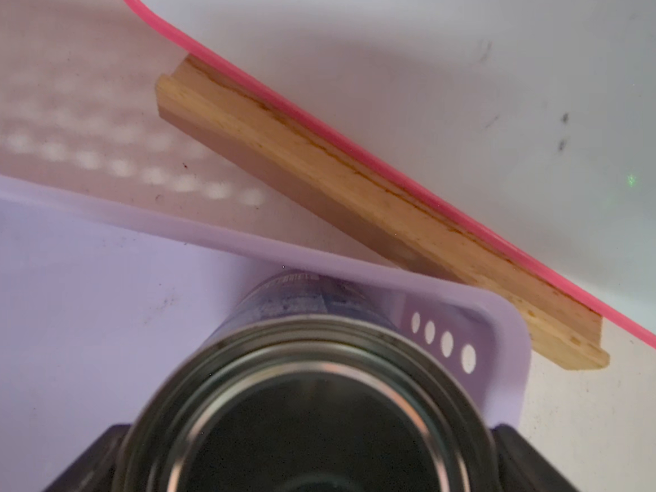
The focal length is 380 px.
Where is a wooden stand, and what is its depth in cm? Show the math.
Location: (379, 223)
Edge pixels: (160, 77), (609, 357)
Size in the image = √((609 − 160)² + (357 − 77)²) = 529 px
Real size ≈ 18.9 cm
Depth = focal length × real size ÷ size in the image = 380 × 18.9 ÷ 529 = 13.6 cm
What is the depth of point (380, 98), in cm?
11.8
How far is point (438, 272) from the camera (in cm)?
14.1
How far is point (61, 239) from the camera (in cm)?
18.5
